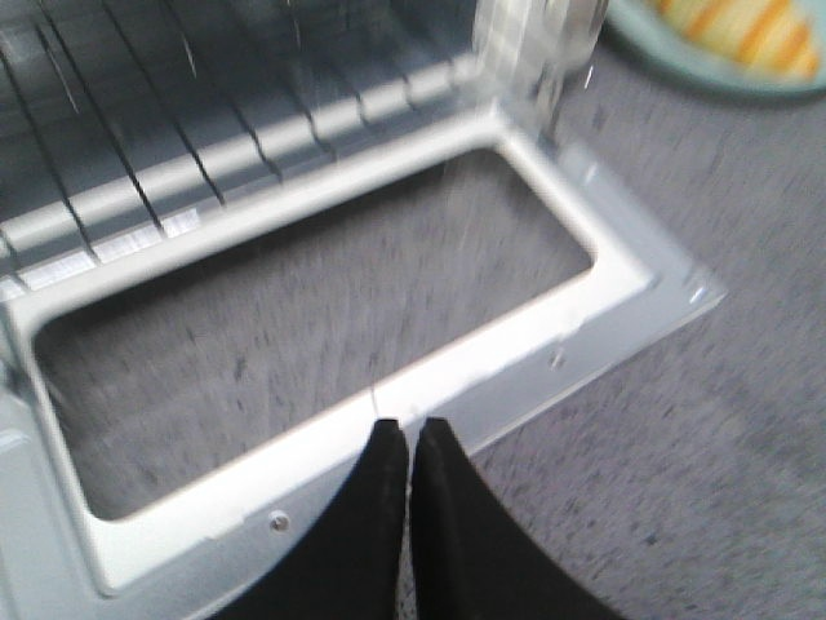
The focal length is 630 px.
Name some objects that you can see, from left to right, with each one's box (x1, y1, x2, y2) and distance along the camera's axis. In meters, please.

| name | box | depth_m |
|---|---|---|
| light green plate | [607, 0, 826, 96] | 0.424 |
| yellow striped food item | [648, 0, 821, 80] | 0.402 |

